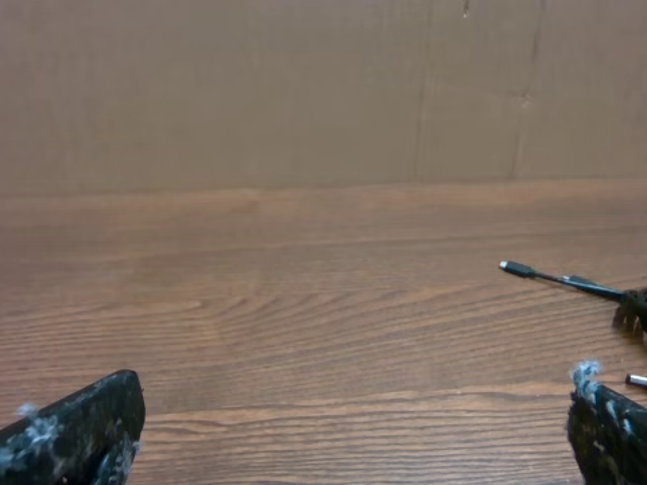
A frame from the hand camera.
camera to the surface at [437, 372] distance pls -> 31.4 cm
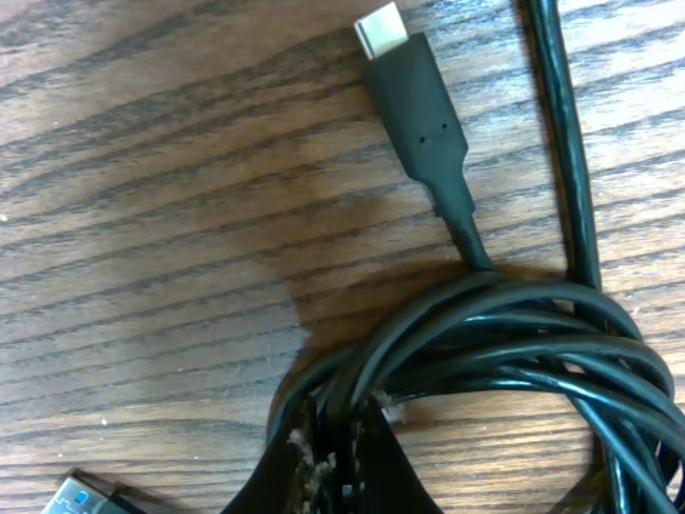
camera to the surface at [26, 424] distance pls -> 12.3 cm
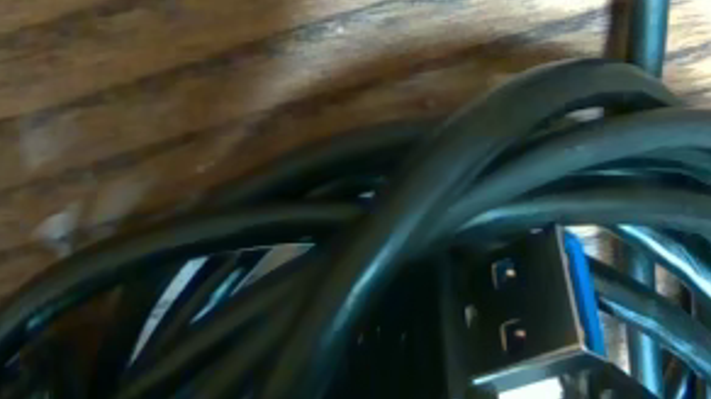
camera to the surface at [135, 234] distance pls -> 8.9 cm
